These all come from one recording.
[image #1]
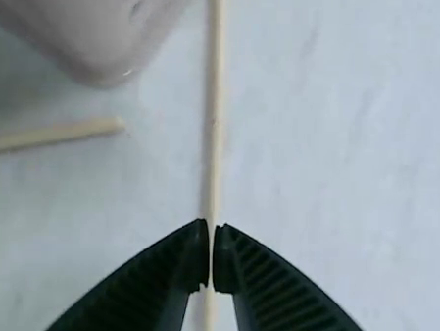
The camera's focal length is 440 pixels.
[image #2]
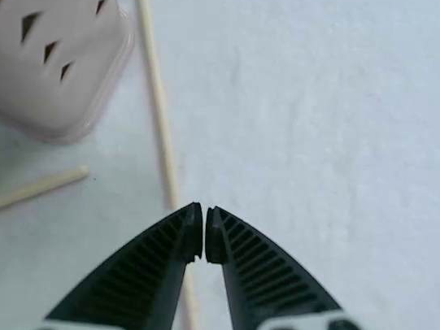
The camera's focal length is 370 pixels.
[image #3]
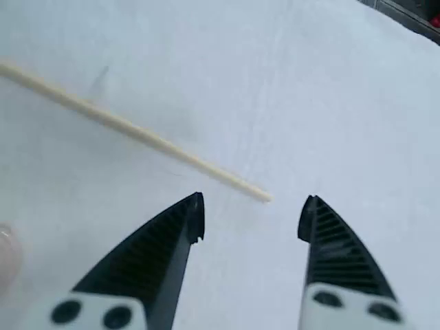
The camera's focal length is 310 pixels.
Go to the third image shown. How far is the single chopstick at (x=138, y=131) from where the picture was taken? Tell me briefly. Roughly 19 cm from the viewpoint.
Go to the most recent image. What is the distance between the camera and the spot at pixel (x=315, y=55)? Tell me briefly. The spot at pixel (x=315, y=55) sits about 24 cm away.
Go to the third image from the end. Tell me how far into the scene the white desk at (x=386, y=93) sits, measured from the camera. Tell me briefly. Somewhere near 20 cm.
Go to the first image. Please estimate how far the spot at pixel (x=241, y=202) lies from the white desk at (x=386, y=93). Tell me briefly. About 8 cm.
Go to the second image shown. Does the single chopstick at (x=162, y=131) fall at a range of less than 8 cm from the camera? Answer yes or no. no
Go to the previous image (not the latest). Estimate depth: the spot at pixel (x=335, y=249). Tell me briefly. About 18 cm.
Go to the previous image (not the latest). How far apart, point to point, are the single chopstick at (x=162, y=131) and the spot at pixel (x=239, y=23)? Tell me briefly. approx 7 cm
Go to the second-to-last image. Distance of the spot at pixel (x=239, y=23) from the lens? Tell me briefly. Its depth is about 20 cm.
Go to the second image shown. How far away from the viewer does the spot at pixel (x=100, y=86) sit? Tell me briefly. It's roughly 18 cm from the lens.
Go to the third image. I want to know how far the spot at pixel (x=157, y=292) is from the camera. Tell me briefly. Roughly 8 cm from the viewpoint.
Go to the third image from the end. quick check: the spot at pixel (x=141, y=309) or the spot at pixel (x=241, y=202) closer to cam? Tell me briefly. the spot at pixel (x=141, y=309)
